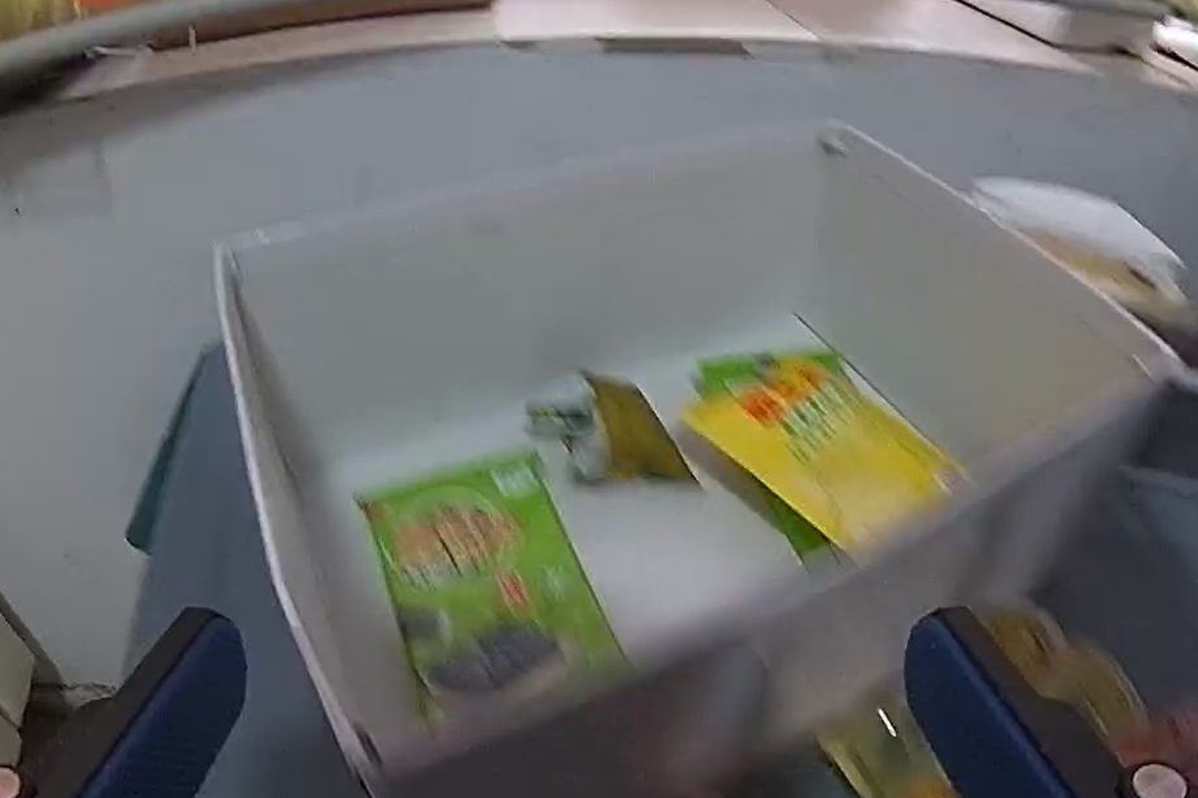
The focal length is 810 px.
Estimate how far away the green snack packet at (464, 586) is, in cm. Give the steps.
Physical span: about 6.9 cm
Endpoints: (394, 608), (575, 552)
Span in pixels = sqrt((575 - 394)^2 + (608 - 552)^2) = 189 px
Distance from the camera = focal length * physical span / span in pixels = 810 * 6.9 / 189 = 29.6 cm
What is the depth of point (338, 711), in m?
0.138
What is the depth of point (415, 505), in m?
0.309
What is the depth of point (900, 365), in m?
0.370
